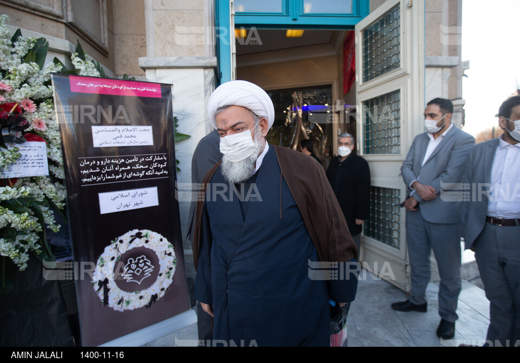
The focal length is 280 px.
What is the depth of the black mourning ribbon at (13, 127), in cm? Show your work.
Edges: (15, 111), (15, 143)
Physical size ≈ 22.2 cm
Apparent size = 143 - 111 = 32 px
Depth = focal length · physical size / apparent size = 280 · 22.2 / 32 = 194.2 cm
